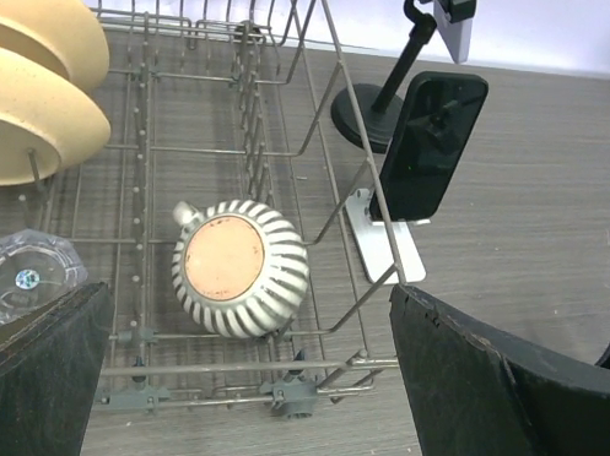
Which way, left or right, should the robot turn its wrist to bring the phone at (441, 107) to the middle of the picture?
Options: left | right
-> right
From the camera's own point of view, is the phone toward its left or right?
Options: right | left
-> right
